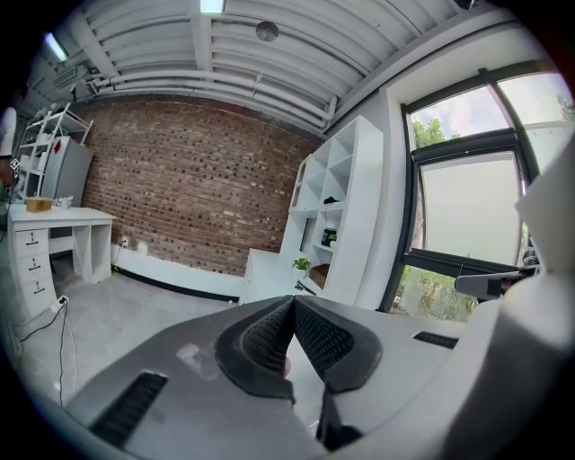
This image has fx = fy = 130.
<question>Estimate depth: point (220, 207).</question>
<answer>The camera is 4.7ft from point (220, 207).</answer>
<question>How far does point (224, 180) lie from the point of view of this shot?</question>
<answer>The depth is 4.7ft.</answer>
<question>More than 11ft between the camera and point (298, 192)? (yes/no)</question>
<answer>No</answer>
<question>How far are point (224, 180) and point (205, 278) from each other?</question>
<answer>Estimated: 3.9ft.</answer>
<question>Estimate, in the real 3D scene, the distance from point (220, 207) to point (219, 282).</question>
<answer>Somewhere around 3.0ft.</answer>
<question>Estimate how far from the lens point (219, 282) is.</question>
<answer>4.9ft.</answer>
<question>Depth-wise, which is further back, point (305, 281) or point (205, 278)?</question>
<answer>Point (205, 278) sits farther back.</answer>
